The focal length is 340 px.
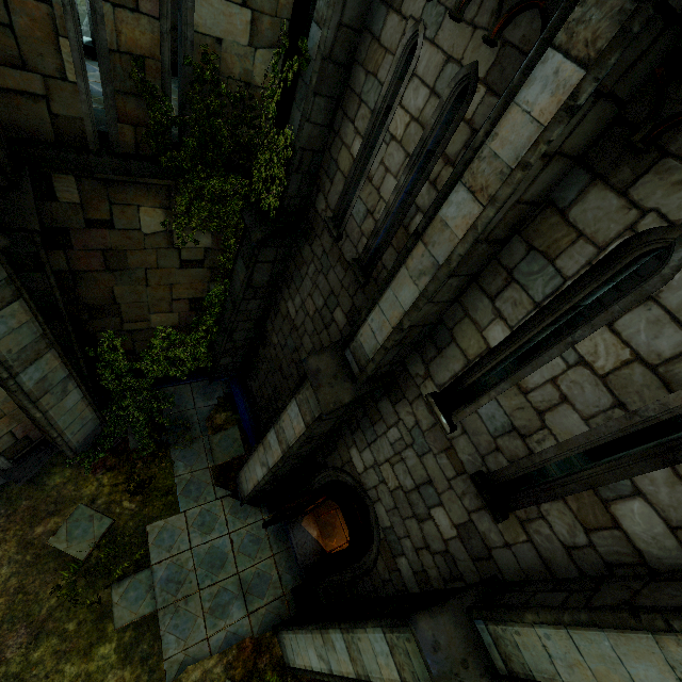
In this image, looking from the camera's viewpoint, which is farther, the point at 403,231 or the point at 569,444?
the point at 403,231

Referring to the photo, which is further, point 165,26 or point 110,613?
point 110,613

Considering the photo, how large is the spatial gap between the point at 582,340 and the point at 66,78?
6443mm

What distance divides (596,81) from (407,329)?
2313 millimetres

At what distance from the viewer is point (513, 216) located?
2717 millimetres

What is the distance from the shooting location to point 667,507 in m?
2.31

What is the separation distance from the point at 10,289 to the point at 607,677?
751cm

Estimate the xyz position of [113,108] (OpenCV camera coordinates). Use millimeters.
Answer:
(-3109, -3182, 4660)

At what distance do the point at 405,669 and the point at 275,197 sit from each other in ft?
21.6

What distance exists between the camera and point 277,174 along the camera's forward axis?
218 inches

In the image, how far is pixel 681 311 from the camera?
213 centimetres

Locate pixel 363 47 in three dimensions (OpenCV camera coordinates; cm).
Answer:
(29, -367, 426)

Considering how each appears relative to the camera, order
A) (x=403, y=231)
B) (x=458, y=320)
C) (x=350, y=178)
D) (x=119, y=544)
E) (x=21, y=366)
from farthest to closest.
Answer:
(x=119, y=544) > (x=21, y=366) > (x=350, y=178) > (x=403, y=231) > (x=458, y=320)

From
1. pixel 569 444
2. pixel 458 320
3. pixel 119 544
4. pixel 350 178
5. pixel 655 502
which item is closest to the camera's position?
pixel 655 502

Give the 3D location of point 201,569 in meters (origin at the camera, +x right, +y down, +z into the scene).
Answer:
(-2.96, 4.87, 7.27)

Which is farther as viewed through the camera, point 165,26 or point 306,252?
point 306,252

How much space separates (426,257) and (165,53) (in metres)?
4.42

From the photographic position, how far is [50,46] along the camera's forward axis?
13.1 feet

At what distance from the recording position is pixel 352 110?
4621 mm

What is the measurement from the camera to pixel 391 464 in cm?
482

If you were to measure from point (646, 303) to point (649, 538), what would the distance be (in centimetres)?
167

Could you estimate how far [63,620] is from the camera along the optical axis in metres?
6.29

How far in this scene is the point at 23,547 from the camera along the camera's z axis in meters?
6.70
